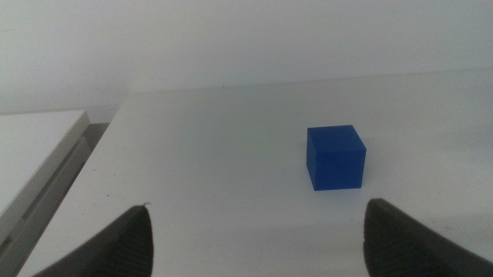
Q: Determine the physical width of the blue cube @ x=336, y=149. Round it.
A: 6 centimetres
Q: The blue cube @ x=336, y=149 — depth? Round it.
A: 35 centimetres
